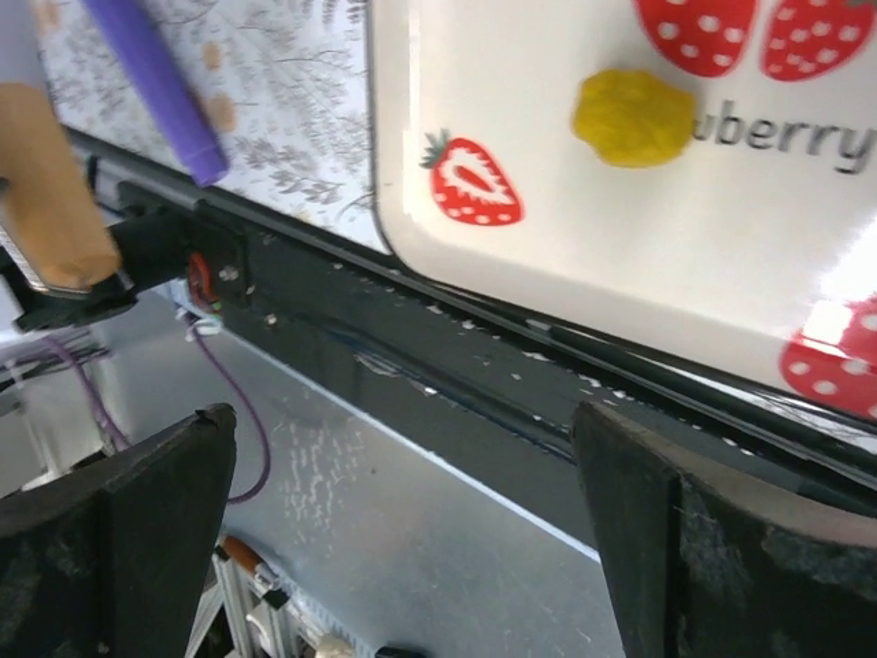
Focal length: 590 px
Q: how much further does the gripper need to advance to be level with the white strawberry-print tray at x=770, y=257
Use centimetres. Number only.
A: 10
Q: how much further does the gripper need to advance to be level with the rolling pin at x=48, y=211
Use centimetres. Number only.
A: 13
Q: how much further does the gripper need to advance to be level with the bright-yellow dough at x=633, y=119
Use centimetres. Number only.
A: 13
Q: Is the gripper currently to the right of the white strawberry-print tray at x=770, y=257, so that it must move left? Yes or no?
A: no
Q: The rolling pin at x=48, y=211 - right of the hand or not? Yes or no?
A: no
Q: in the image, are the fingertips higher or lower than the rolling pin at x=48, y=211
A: lower
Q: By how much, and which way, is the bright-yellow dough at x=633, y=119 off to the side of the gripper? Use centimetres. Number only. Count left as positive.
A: -9
